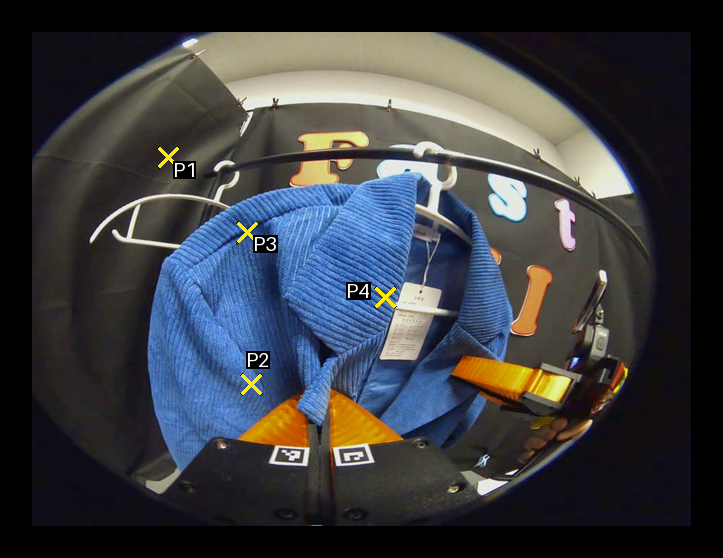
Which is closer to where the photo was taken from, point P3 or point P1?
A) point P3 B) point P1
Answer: A)
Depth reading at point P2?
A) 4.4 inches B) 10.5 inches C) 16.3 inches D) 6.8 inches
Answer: A)
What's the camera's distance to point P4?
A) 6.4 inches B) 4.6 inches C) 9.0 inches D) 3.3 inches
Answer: B)
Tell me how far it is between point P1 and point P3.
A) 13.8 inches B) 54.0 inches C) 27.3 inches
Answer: C)
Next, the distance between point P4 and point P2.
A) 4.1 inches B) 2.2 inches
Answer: A)
